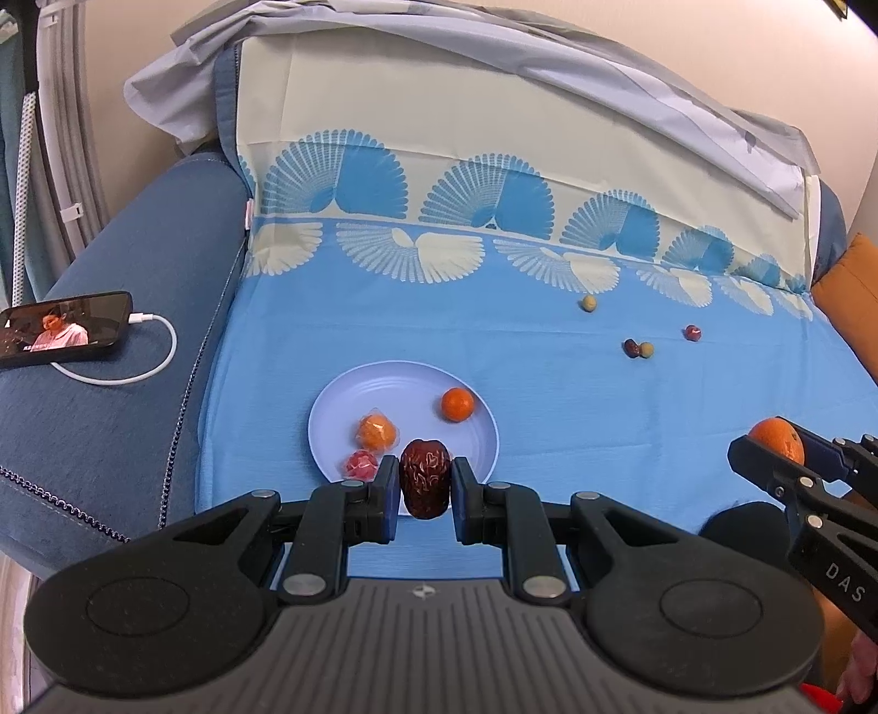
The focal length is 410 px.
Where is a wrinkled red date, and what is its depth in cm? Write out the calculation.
Pixel: (425, 484)
Edges: (425, 440), (425, 519)
Span in the image = 519 - 440 = 79 px
Physical span: about 2.8 cm
Depth = focal length * physical span / span in the image = 410 * 2.8 / 79 = 14.5 cm
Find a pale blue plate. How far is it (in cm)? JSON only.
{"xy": [340, 401], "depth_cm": 45.8}
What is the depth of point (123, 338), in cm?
27.6
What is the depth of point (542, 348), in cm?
59.8
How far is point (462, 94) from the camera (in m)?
0.62
